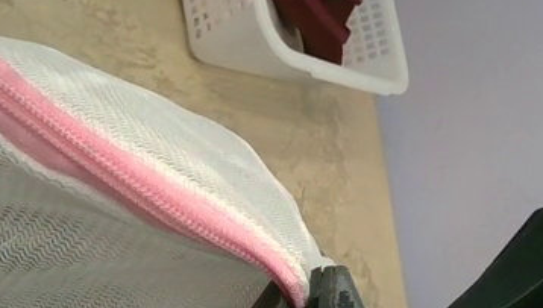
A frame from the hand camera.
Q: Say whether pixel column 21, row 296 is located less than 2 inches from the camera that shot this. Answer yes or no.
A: no
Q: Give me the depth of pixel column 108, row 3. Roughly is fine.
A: 20 inches from the camera.
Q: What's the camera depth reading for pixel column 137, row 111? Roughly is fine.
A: 5 inches from the camera.
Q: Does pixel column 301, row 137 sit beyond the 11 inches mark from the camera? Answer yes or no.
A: yes
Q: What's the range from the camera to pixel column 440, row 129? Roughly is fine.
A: Close to 32 inches.
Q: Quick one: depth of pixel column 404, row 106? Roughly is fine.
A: The camera is 34 inches from pixel column 404, row 106.
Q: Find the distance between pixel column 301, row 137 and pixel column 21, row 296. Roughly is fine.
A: Estimated: 21 inches.
